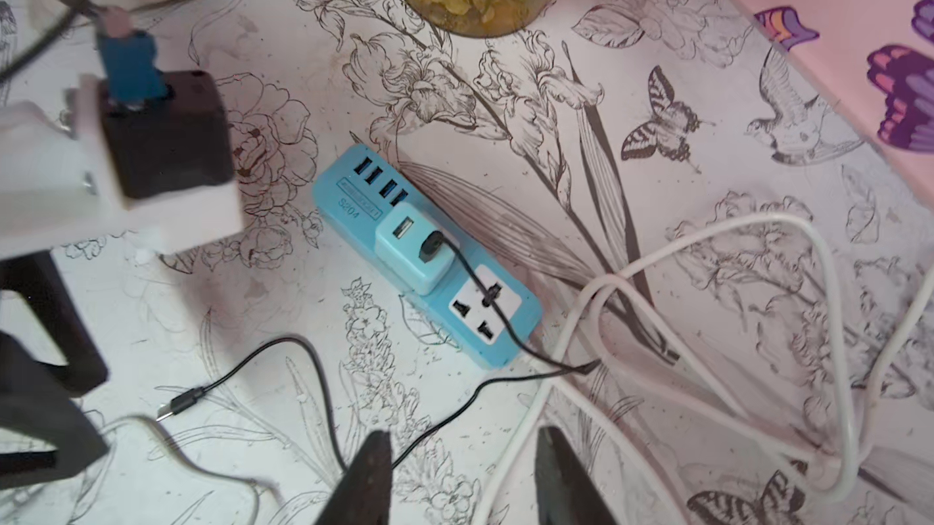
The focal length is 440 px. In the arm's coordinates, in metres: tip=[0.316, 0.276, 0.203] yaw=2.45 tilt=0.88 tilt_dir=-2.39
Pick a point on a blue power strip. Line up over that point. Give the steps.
Blue power strip: at (359, 199)
Spot straight below the gripper: (421, 424)
Gap right in the image ≈ -0.046 m
Gap up in the image ≈ 0.120 m
Image right, in the arm's axes = (cos(yaw), sin(yaw)) = (cos(2.45), sin(2.45)) = (-0.770, 0.638)
Image up, in the arm's axes = (-sin(yaw), cos(yaw)) = (-0.638, -0.770)
Move = gap right · image right + gap up · image up = -0.046 · (-0.770, 0.638) + 0.120 · (-0.638, -0.770) = (-0.041, -0.122) m
Target = tip + move = (0.316, 0.276) + (-0.041, -0.122) = (0.275, 0.154) m
Length of the move = √((-0.041)² + (-0.122)²) = 0.129 m
Lined up before the move (within 0.02 m)? 0.129 ≥ 0.02, so no
